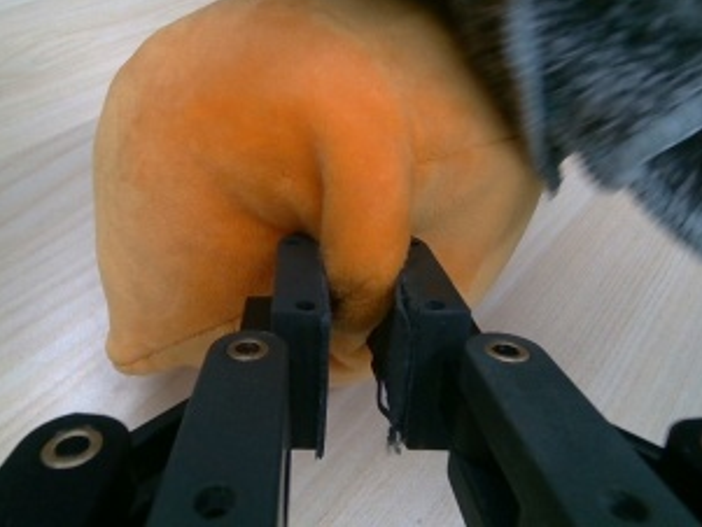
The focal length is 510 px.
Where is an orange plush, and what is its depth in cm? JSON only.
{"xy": [299, 117], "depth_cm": 8.7}
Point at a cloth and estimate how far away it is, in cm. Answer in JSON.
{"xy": [598, 54], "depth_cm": 9.4}
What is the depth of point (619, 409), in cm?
19.1
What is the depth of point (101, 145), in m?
0.115
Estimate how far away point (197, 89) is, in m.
0.093
